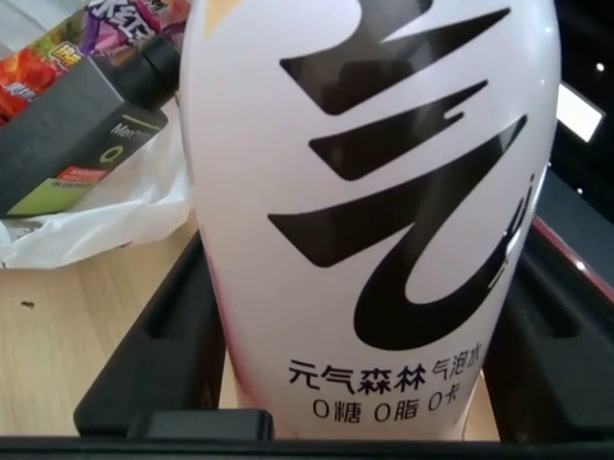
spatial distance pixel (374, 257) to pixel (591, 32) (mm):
4029
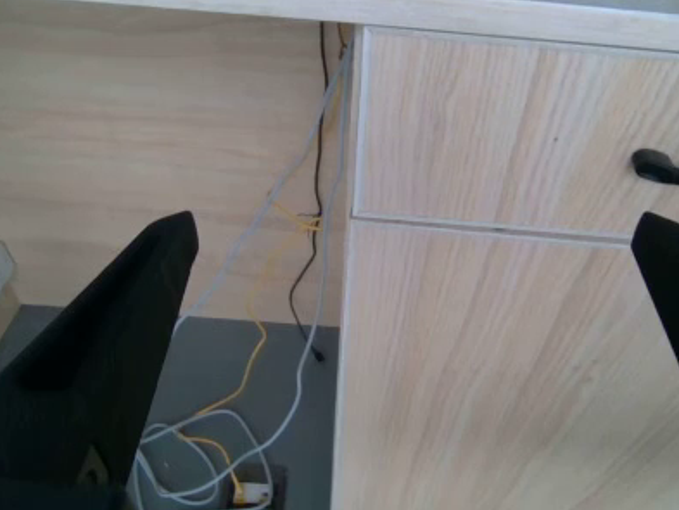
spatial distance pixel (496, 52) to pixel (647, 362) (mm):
323
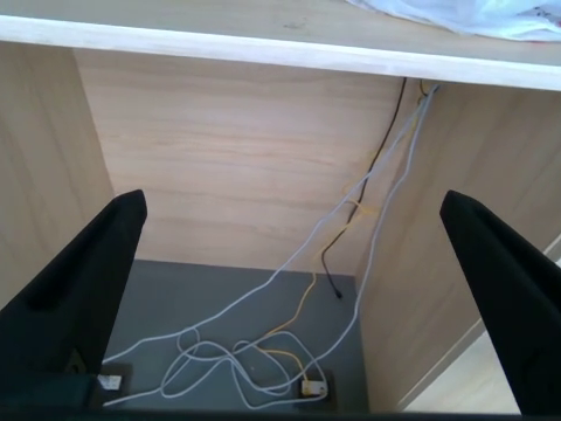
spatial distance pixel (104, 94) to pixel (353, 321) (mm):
923
